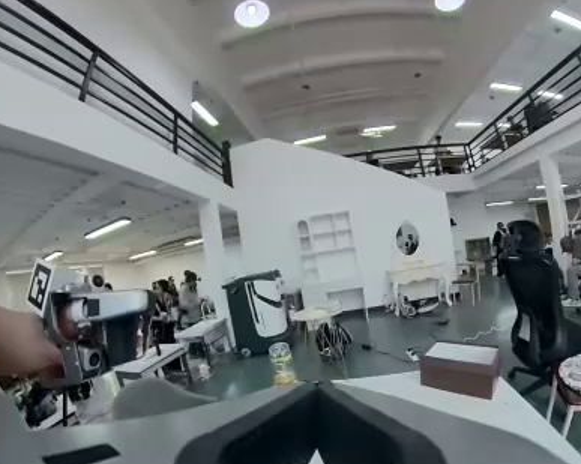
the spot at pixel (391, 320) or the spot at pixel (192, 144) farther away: the spot at pixel (192, 144)
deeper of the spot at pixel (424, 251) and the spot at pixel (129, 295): the spot at pixel (424, 251)
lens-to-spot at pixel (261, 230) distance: 4.21 metres
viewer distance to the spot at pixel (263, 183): 4.29 metres
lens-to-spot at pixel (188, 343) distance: 2.63 metres
